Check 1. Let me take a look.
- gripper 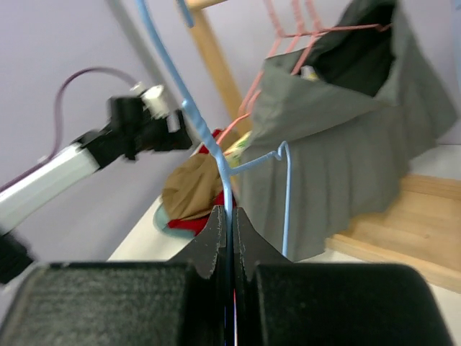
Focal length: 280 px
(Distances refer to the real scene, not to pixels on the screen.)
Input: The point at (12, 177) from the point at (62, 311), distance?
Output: 0.919 m
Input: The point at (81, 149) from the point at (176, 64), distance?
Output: 0.615 m
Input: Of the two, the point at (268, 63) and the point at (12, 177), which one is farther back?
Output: the point at (12, 177)
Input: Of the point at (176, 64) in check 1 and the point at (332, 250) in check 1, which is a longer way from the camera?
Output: the point at (176, 64) in check 1
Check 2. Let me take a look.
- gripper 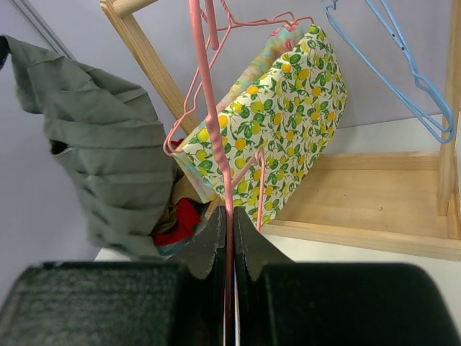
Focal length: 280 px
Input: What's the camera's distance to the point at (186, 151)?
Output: 0.435 m
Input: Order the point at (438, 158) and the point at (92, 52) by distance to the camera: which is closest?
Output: the point at (438, 158)
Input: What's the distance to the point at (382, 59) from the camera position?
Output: 0.690 m
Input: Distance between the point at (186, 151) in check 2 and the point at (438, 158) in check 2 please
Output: 0.557 m
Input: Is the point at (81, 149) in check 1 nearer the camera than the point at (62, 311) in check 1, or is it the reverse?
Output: the point at (62, 311) in check 1
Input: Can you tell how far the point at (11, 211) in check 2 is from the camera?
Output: 0.788 m
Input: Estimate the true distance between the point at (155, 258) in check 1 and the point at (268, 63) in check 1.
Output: 0.677 m
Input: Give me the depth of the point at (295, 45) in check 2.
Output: 0.589 m
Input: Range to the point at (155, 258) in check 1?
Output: 0.854 m
